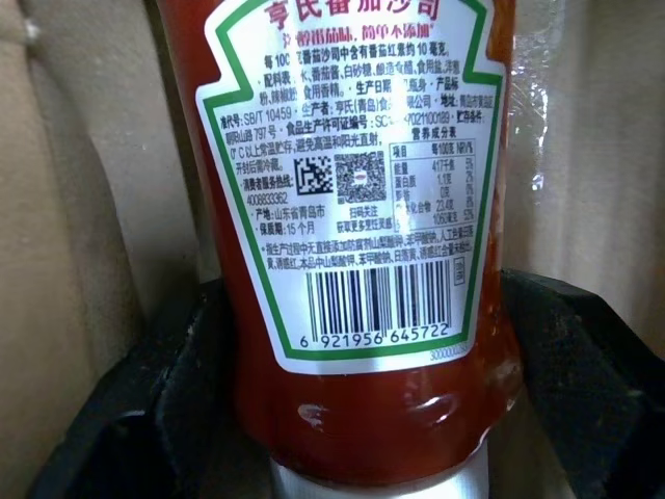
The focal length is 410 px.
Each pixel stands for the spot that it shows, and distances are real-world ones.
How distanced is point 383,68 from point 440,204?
2.2 cm

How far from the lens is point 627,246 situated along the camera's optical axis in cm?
10.2

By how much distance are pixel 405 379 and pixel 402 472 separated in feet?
0.055

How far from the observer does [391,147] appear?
6.3 centimetres

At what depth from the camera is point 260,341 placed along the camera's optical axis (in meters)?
0.073

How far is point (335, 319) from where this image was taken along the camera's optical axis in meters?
0.067

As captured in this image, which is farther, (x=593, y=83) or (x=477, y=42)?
(x=593, y=83)

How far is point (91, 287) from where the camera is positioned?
7.7cm

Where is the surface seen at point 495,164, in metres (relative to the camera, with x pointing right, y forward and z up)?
(0.029, 0.070, 0.015)

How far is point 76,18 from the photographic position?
0.255 ft

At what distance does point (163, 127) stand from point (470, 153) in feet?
0.206

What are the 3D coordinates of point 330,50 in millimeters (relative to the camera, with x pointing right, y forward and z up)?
(1, 60, 30)

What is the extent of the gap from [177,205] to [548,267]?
9.2 centimetres

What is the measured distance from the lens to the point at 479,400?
75mm

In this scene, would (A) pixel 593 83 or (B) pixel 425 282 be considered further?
(A) pixel 593 83

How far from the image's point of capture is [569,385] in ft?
0.233

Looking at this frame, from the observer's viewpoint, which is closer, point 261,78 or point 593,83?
point 261,78

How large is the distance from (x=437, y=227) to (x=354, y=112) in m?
0.022

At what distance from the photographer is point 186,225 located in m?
0.092

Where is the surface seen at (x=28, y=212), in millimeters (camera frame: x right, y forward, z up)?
(-48, 65, 6)
